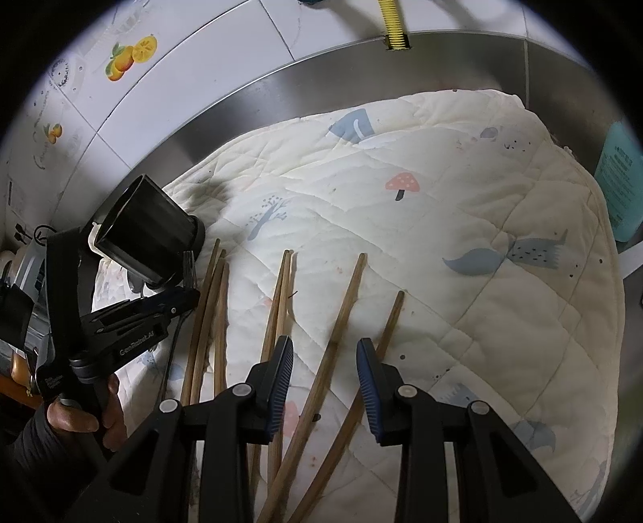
**How far do you reckon the spot at pixel column 221, row 350 is from the spot at pixel column 503, row 165?
1) 23.7 inches
2) 11.3 inches
3) 50.0 inches**
2

**How far do you reckon the spot at pixel column 472, row 287 is from the spot at pixel column 166, row 237?
1) 2.7 inches
2) 5.5 inches
3) 1.3 inches
4) 11.3 inches**
4

**How far do you reckon the spot at pixel column 493, row 306 is from the spot at pixel column 175, row 187?
1) 32.4 inches
2) 16.9 inches**
2

**Camera-to-spot at pixel column 503, row 165 range?
1) 6.1 inches
2) 12.3 inches
3) 3.0 inches**
1

**farther from camera: the spot at pixel column 175, row 187 or the spot at pixel column 493, row 306?
1) the spot at pixel column 175, row 187
2) the spot at pixel column 493, row 306**
1

